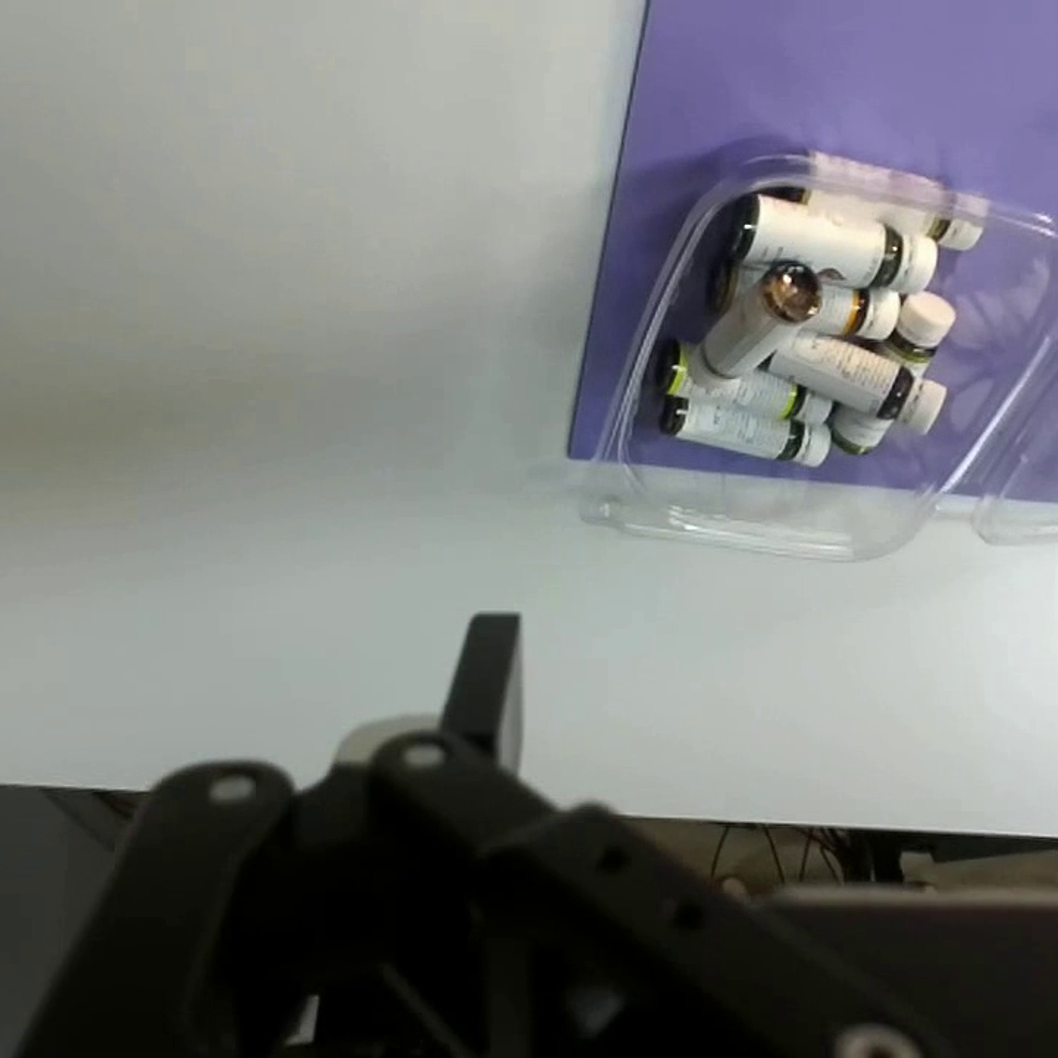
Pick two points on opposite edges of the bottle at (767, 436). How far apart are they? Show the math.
Actual size ≈ 8.1 cm
Opposite edges: (661, 416), (829, 448)
Apparent size = √((829 − 661)² + (448 − 416)²) = 171 px
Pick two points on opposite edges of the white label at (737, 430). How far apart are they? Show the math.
Actual size ≈ 5.0 cm
Opposite edges: (683, 417), (787, 443)
Apparent size = √((787 − 683)² + (443 − 417)²) = 107 px
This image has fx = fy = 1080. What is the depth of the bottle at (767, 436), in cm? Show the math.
Depth = focal length × actual size ÷ apparent size = 1080 × 8.1 ÷ 171 = 51.2 cm
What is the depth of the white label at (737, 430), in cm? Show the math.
Depth = focal length × actual size ÷ apparent size = 1080 × 5.0 ÷ 107 = 50.5 cm
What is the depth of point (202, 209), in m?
0.42
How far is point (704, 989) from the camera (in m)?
0.07
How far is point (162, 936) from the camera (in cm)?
8.7
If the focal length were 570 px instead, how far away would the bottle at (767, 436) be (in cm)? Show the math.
Depth = focal length × actual size ÷ apparent size = 570 × 8.1 ÷ 171 = 27.0 cm
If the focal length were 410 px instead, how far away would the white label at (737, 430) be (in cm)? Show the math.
Depth = focal length × actual size ÷ apparent size = 410 × 5.0 ÷ 107 = 19.2 cm
